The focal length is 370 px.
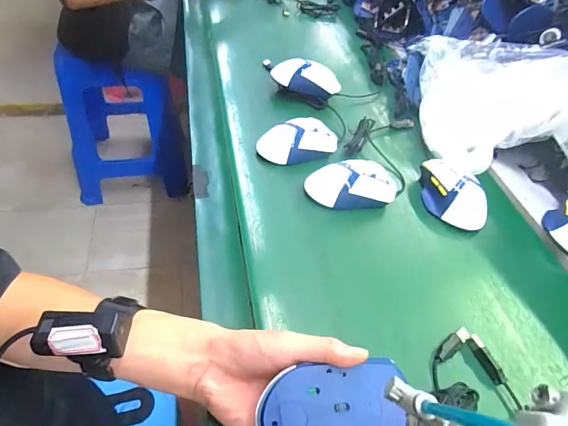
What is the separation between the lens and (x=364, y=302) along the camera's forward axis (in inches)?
18.00

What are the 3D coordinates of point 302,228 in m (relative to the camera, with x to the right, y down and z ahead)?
(0.024, 0.021, 0.506)

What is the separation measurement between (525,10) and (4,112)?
94.94 inches

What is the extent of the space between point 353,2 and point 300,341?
3.471ft

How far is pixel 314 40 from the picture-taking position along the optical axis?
37.96 inches

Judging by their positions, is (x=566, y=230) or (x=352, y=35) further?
(x=352, y=35)

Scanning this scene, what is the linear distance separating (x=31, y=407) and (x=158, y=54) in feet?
3.570

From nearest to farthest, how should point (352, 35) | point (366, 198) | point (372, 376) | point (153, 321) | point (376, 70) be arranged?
point (372, 376) < point (153, 321) < point (366, 198) < point (376, 70) < point (352, 35)

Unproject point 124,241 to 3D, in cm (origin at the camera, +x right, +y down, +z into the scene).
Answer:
(-64.2, 11.6, 144.1)

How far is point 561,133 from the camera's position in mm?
572

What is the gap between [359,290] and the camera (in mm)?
465

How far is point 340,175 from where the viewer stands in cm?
50.7

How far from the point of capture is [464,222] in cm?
51.1

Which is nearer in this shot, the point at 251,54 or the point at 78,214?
the point at 251,54

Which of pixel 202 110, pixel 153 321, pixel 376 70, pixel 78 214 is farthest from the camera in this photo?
pixel 78 214

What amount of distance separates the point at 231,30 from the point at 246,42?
0.070 meters

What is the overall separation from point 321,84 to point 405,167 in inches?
8.32

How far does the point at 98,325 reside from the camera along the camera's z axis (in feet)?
0.878

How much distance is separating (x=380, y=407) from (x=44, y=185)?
5.965 ft

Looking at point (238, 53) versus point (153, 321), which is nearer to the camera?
point (153, 321)

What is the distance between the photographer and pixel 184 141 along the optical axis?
6.316ft

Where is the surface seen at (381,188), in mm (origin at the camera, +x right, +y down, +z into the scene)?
(132, -33, 516)

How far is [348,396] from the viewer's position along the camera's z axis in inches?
10.94
